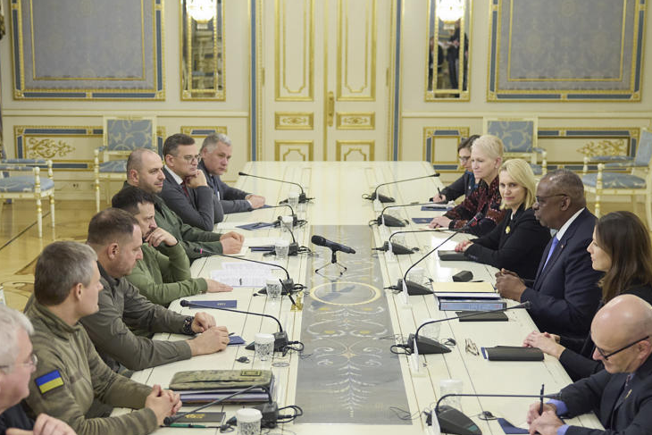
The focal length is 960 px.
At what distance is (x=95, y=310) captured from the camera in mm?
2820

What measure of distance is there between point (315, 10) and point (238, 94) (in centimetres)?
112

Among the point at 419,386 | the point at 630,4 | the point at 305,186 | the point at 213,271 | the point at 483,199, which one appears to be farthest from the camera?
the point at 630,4

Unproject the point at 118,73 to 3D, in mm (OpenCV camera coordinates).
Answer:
(-2043, -1414, 9576)

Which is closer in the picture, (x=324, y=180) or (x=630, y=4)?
(x=324, y=180)

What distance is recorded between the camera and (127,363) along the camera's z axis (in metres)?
3.16

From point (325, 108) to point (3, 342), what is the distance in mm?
7655

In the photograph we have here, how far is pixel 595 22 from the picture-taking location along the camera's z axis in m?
9.41

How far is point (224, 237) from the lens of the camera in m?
4.93

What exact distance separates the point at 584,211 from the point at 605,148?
5941 mm

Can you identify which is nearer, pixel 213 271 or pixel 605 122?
pixel 213 271

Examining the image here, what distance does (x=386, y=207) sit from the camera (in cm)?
610

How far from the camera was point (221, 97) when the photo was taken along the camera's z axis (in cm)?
960

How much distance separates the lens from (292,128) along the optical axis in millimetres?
9701

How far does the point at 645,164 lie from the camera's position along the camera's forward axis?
8719 millimetres

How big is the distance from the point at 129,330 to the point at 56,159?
6.89m

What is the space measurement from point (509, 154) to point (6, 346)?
771 centimetres

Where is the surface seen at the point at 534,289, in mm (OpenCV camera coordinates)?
(897, 311, 4110)

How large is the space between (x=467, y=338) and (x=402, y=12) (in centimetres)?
641

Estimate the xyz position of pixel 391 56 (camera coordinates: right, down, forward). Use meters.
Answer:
(0.65, -1.58, 9.51)

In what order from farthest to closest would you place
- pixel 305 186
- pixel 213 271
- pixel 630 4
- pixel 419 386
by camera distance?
pixel 630 4
pixel 305 186
pixel 213 271
pixel 419 386

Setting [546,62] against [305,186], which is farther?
[546,62]

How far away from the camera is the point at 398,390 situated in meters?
3.00
